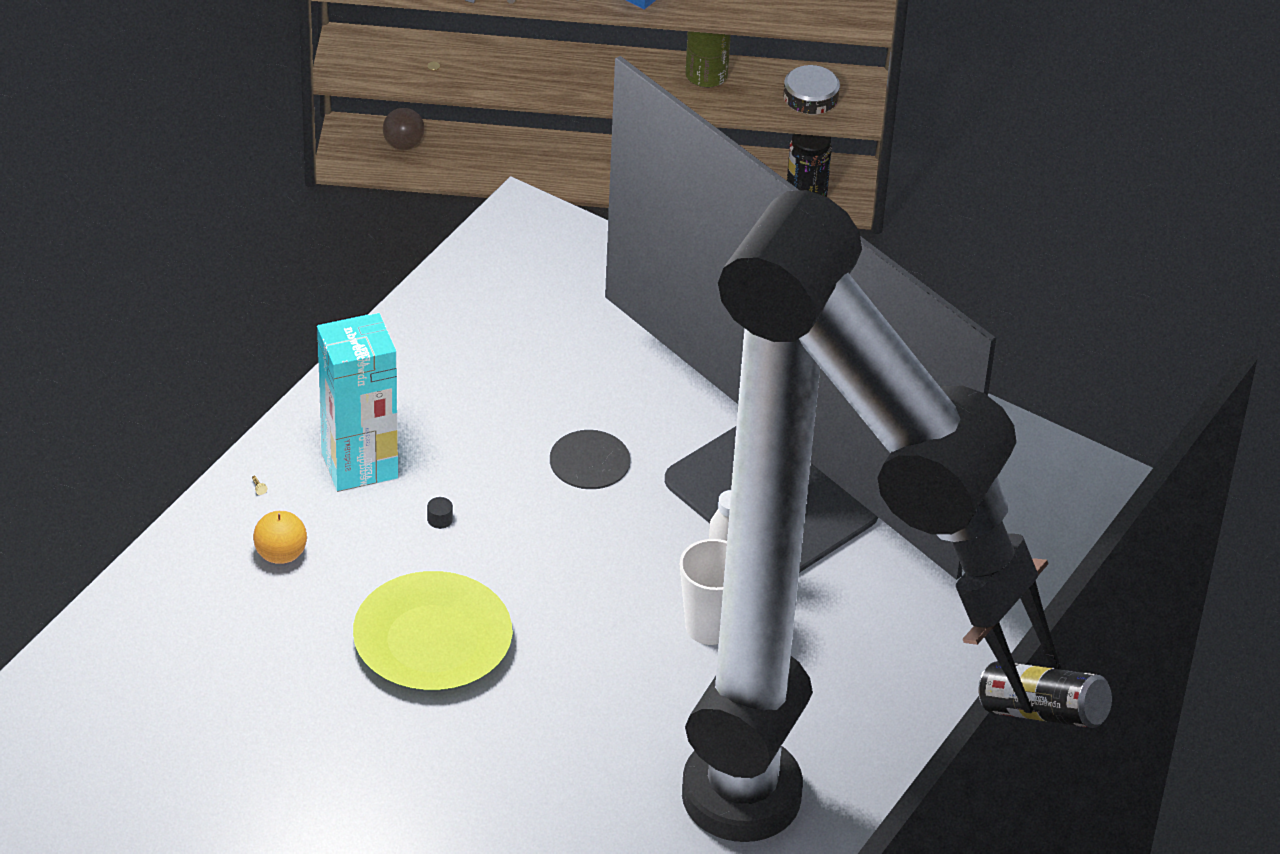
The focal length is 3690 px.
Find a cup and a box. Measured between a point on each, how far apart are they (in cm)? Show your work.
Cup: pixel (703, 588), depth ≈ 410.7 cm
Box: pixel (358, 401), depth ≈ 424.2 cm
Gap in the image plane ≈ 44.6 cm
Depth gap = 424.2 − 410.7 = 13.5 cm
Straight-line distance = √(gap in the image plane² + depth gap²) = √(44.6² + 13.5²) = 46.6 cm
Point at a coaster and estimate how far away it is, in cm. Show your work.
Pixel: (589, 459)
Edge pixels: (549, 460), (629, 460)
Size in pixels = 629 − 549 = 80 px
Real size ≈ 9.5 cm
Distance from the camera = focal length × real size / size in pixels = 3690 × 9.5 / 80 = 438.2 cm
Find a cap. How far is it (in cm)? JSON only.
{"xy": [439, 512], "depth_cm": 428.6}
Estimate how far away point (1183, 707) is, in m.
5.09
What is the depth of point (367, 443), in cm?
429.5
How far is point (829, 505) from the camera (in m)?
4.34
